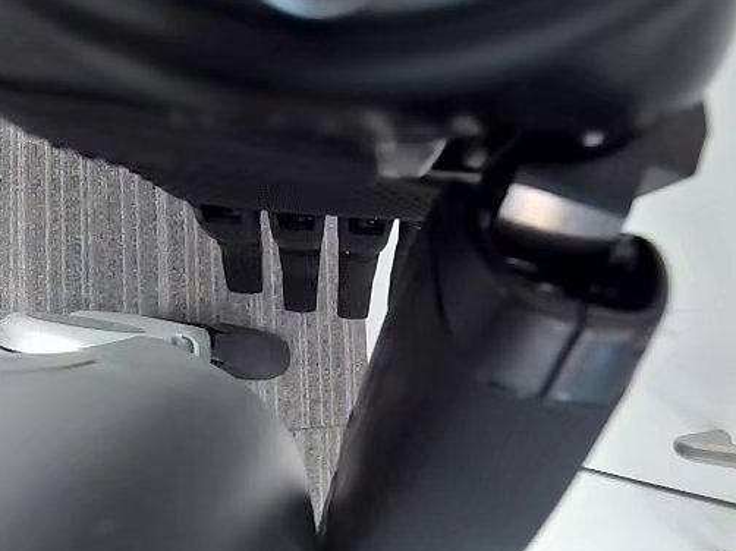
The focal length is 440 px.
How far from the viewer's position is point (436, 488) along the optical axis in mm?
58

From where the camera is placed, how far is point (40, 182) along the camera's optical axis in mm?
565

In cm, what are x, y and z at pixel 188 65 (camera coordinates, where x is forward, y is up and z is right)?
(4.8, 2.1, -1.8)

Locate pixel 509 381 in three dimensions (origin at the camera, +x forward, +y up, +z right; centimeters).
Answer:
(4.9, -1.2, 1.6)

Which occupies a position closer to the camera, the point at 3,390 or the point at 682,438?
the point at 3,390

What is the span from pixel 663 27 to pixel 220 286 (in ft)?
2.000

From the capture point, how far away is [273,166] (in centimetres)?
6.2

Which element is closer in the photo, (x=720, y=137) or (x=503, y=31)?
(x=503, y=31)

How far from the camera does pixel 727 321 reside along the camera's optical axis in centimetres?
18.4

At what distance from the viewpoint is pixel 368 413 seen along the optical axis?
0.069 meters

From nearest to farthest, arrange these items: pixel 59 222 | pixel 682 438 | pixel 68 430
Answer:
pixel 68 430, pixel 682 438, pixel 59 222

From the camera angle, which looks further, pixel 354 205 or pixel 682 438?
pixel 682 438

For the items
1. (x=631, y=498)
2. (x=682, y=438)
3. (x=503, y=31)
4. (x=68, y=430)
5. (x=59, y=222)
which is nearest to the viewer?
(x=503, y=31)

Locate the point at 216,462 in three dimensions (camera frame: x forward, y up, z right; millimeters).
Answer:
(80, -35, -28)

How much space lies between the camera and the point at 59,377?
0.263 ft

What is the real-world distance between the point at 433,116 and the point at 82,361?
0.303 feet

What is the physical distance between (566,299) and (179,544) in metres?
0.064

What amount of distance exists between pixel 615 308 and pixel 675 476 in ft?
0.712

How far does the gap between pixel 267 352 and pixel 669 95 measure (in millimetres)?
590

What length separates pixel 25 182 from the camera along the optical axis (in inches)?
22.09

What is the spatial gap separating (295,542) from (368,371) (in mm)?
34

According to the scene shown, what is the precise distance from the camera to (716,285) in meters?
0.190

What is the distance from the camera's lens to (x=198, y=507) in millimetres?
69
